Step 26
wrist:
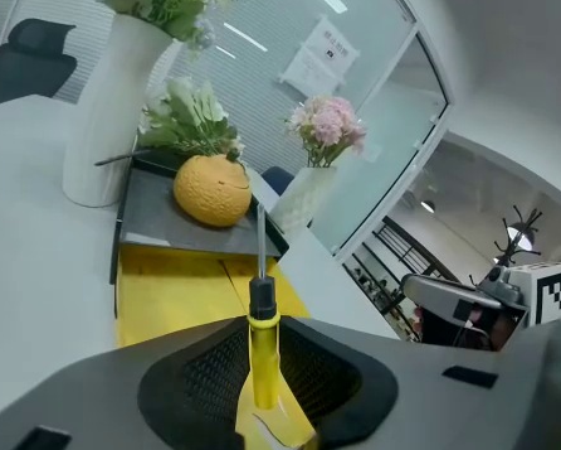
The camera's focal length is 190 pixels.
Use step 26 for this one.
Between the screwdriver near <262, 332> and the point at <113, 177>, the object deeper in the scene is the point at <113, 177>.
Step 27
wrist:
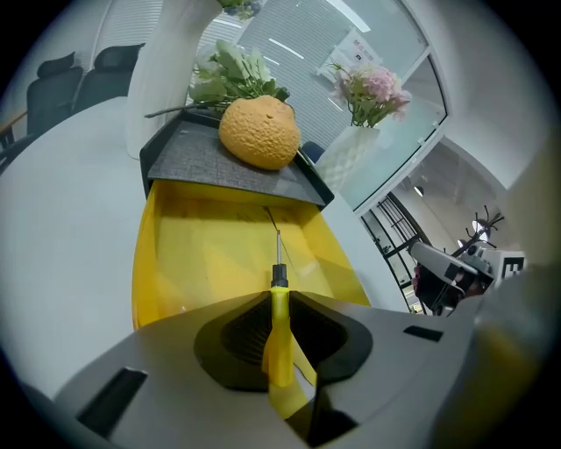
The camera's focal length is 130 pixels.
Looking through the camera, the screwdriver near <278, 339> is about 102 millimetres away.
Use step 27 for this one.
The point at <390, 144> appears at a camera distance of 1248 millimetres.
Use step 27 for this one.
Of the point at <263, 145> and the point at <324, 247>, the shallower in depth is the point at <263, 145>.
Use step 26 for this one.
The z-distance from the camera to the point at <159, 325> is 143 millimetres.
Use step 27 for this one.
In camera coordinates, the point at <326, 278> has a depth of 170 millimetres.
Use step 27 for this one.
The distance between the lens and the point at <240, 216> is 164 millimetres.
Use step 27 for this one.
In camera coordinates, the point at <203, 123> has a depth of 150 millimetres.
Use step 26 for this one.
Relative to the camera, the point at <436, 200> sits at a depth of 3958 millimetres.
